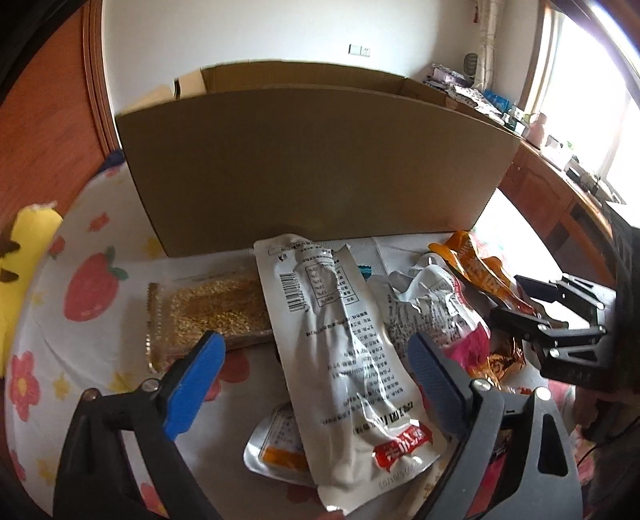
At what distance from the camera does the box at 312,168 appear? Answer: 0.142 m
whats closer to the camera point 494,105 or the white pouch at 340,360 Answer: the white pouch at 340,360
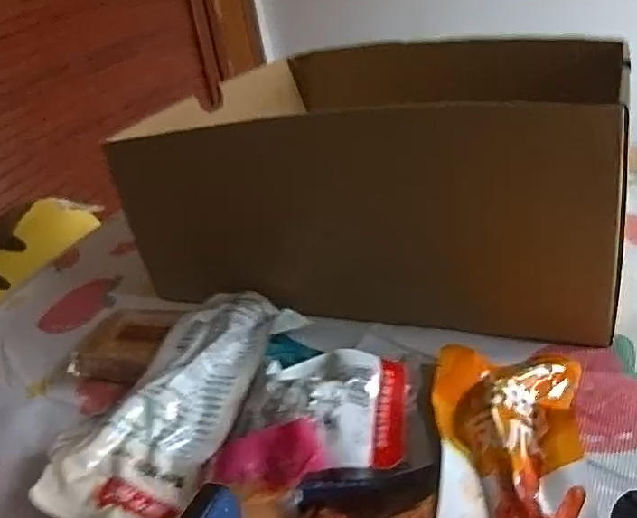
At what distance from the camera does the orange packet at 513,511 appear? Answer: 0.162 m
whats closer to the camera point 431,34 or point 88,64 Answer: point 88,64
